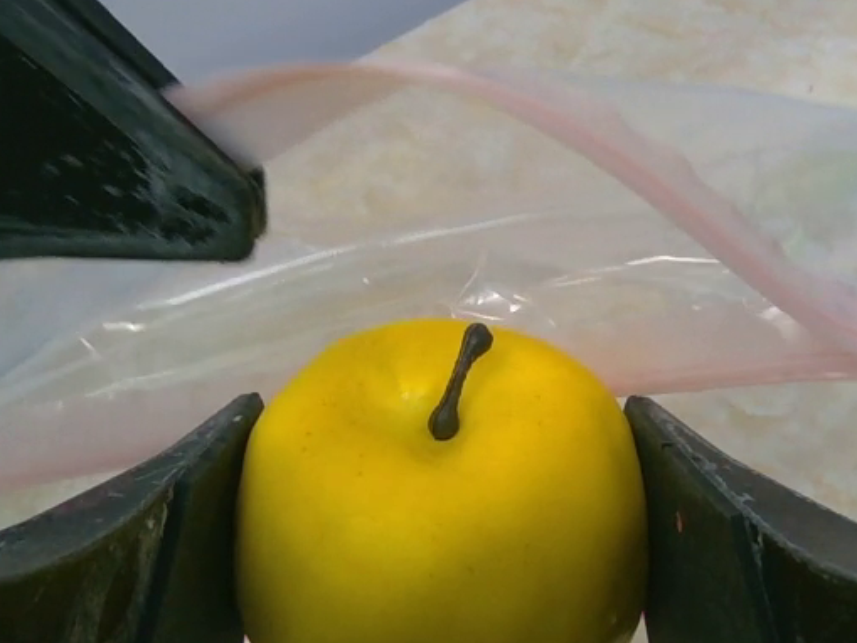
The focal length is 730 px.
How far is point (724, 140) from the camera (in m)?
0.406
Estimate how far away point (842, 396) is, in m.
0.290
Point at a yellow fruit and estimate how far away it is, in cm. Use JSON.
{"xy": [440, 556], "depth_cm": 9.8}
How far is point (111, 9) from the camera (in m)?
0.554
